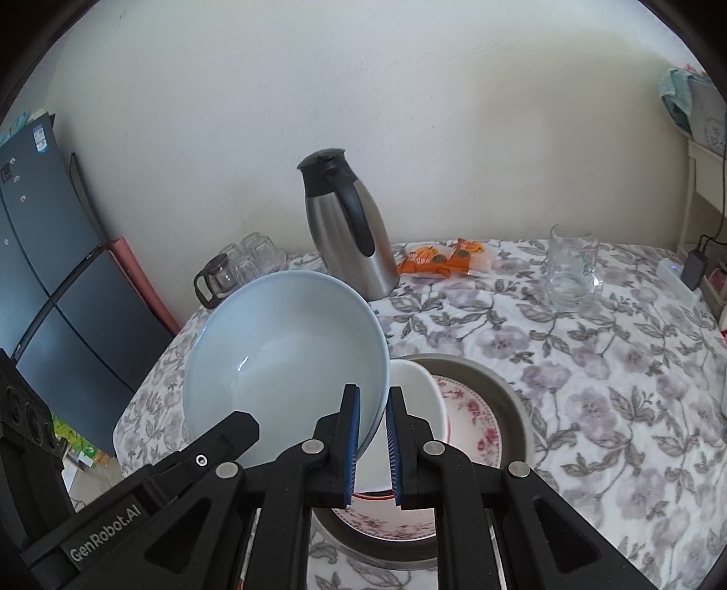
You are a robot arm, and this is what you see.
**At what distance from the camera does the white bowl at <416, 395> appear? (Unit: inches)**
About 8.5 inches

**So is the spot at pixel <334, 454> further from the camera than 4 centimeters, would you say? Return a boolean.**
True

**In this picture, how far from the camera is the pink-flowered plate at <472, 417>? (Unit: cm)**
About 25.6 centimeters

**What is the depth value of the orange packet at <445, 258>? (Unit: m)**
About 0.479 meters

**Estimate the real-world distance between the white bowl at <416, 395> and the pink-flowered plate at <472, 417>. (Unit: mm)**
About 87 millimeters

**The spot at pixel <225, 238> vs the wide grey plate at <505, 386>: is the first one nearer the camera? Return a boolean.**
False

